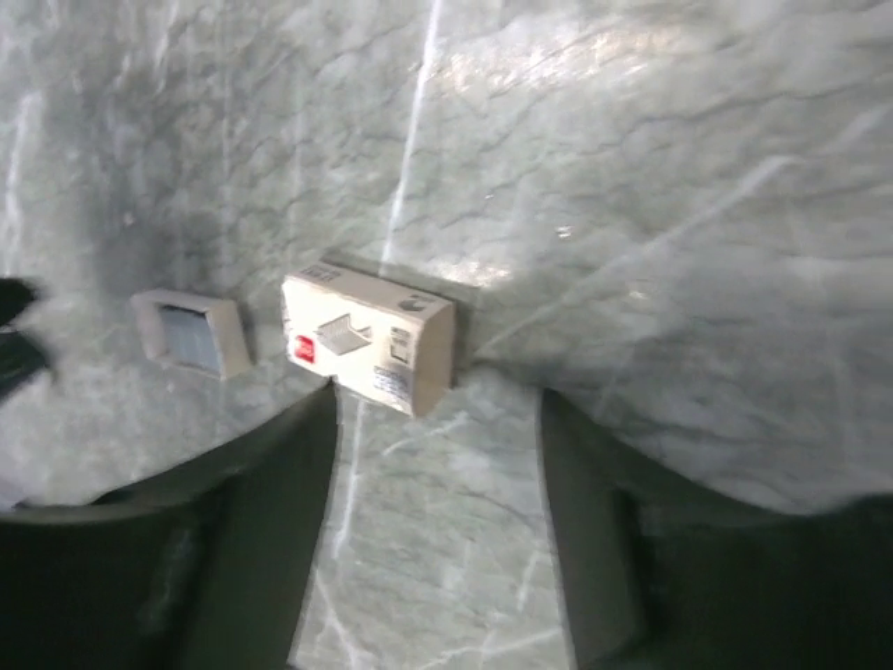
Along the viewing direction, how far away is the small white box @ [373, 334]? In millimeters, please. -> About 156 mm.
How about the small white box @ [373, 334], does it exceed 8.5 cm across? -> No.
